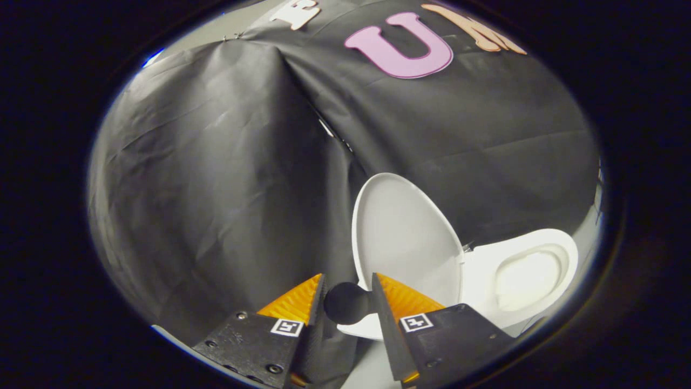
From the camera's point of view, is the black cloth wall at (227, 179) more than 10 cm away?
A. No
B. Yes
B
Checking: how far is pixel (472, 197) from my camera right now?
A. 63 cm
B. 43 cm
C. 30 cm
B
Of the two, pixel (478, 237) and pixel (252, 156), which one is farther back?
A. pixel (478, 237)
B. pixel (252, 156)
A
